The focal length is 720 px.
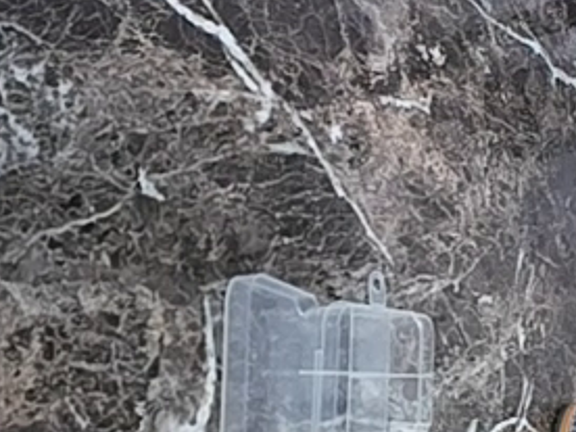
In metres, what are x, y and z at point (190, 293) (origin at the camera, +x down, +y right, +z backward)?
(0.026, -0.032, -0.235)

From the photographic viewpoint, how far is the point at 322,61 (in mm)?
303

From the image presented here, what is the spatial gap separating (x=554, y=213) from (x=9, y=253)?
14.52 inches

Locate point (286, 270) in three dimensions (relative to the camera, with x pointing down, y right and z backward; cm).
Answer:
(2.0, 0.0, -26.9)

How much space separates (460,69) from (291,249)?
0.180 metres

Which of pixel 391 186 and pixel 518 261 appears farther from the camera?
pixel 518 261

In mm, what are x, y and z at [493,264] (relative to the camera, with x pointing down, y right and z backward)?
(26, 113, -384)

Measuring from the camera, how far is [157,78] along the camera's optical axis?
0.238 meters

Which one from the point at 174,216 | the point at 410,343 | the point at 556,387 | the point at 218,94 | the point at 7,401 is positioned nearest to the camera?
the point at 7,401

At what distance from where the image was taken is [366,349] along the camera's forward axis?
29.3cm

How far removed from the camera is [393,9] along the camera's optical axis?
351mm

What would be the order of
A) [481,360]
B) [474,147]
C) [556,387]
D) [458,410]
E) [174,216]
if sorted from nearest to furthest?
1. [174,216]
2. [458,410]
3. [481,360]
4. [474,147]
5. [556,387]

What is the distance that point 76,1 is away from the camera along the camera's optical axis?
0.716ft

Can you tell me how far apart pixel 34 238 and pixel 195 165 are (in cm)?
6.7

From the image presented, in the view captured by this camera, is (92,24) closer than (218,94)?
Yes

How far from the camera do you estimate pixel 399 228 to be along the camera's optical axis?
324 mm

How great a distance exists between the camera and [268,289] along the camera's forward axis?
25.5cm

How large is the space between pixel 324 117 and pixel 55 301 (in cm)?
14.5

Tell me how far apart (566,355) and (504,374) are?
0.301 feet

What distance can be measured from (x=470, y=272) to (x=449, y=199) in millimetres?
40

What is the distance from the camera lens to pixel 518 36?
18.26 inches

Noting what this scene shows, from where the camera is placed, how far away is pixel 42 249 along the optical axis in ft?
0.649

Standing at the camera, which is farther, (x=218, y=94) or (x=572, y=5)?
(x=572, y=5)
